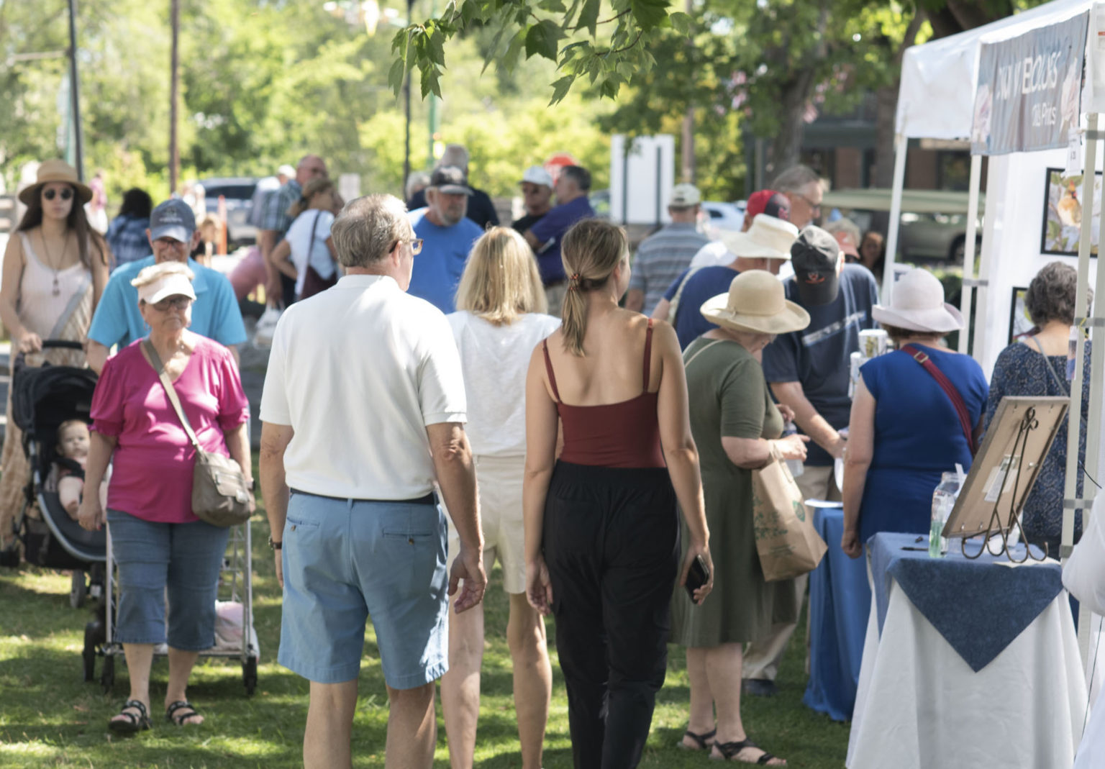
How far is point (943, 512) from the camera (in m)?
8.937
